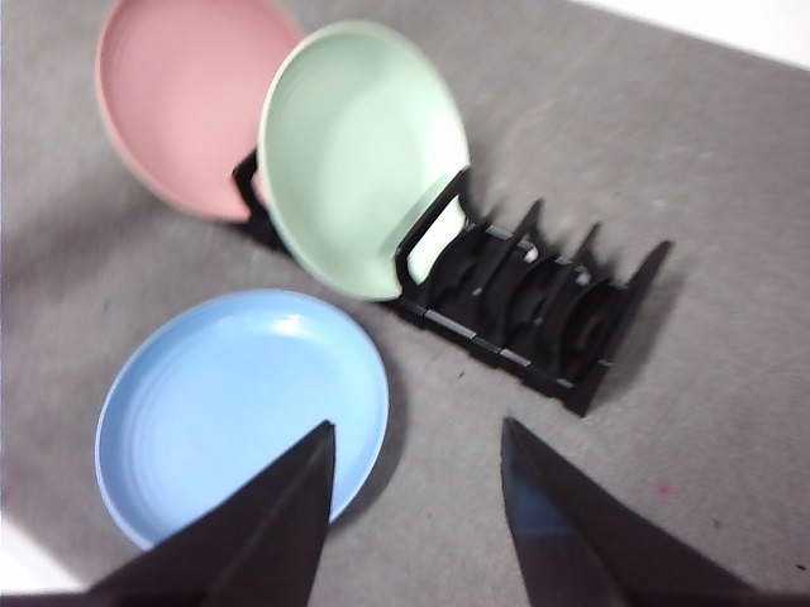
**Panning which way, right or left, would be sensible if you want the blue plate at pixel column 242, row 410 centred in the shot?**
Left.

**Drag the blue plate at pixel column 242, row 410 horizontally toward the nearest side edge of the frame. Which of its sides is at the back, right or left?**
Right.

